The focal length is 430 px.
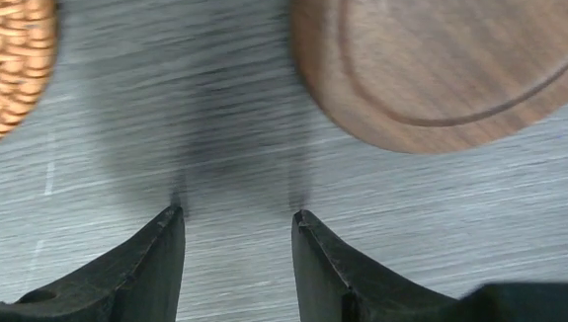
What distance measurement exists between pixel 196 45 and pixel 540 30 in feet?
0.28

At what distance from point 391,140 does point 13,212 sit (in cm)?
12.5

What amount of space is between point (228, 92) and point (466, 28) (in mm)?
62

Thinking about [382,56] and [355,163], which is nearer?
[382,56]

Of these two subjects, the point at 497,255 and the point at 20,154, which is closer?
the point at 20,154

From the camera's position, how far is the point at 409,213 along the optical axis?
16.3 centimetres

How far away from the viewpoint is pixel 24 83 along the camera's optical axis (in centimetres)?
10.0

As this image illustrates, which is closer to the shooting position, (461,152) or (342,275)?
(342,275)

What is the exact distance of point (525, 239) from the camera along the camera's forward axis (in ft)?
0.60

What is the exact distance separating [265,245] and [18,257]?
0.307 feet

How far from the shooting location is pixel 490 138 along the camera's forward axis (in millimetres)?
131

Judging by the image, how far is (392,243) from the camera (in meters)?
0.17

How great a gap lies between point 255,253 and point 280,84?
0.08 m

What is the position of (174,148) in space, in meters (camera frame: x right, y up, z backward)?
(-0.033, 0.004, -0.128)

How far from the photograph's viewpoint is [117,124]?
0.12 meters

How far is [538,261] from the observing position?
19.5 centimetres

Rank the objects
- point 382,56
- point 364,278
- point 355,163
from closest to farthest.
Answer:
point 364,278
point 382,56
point 355,163

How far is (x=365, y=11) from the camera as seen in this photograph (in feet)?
0.33

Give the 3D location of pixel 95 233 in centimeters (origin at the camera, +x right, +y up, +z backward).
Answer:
(-6.8, -2.6, -14.8)

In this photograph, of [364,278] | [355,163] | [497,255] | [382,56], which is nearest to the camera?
[364,278]

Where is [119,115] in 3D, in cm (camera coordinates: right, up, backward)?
(-4.7, 1.3, -11.7)

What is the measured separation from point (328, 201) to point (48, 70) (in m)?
0.10

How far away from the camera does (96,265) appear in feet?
0.29
